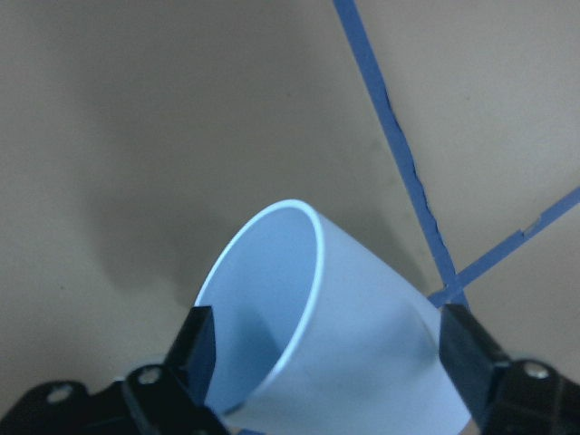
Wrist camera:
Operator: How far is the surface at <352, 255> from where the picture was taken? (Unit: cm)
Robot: The depth is 14.6 centimetres.
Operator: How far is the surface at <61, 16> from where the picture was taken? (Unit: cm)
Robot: The depth is 15.0 centimetres.
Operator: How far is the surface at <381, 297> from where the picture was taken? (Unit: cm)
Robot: The depth is 14.1 centimetres.
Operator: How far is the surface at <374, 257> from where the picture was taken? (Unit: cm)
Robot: The depth is 16.5 centimetres.
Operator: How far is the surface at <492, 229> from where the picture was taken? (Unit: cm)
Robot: The depth is 23.7 centimetres.
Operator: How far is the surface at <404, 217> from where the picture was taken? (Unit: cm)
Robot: The depth is 21.5 centimetres.
